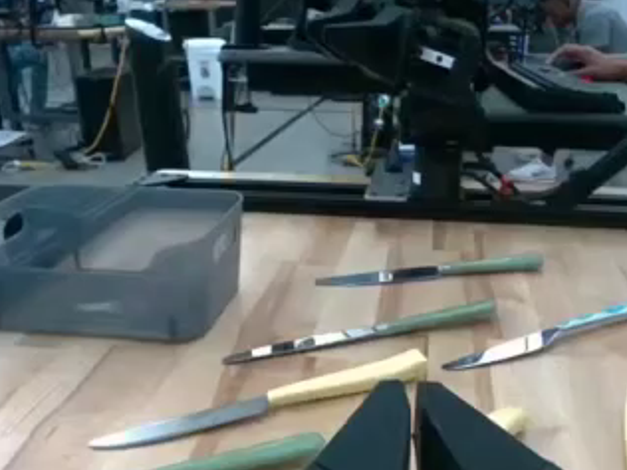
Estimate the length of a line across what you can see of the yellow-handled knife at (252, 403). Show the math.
Actual span ≈ 21.8 cm
Edges: (89, 443), (425, 362)
Span in pixels = √((425 - 89)² + (443 - 362)²) = 346 px
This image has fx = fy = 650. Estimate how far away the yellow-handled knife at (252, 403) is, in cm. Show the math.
Distance from the camera = focal length × actual span / span in pixels = 650 × 21.8 / 346 = 41.0 cm
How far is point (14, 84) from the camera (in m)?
4.604
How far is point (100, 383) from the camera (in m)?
0.427
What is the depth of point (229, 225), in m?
0.505
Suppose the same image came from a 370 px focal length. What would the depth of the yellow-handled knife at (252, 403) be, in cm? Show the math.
Distance from the camera = focal length × actual span / span in pixels = 370 × 21.8 / 346 = 23.3 cm
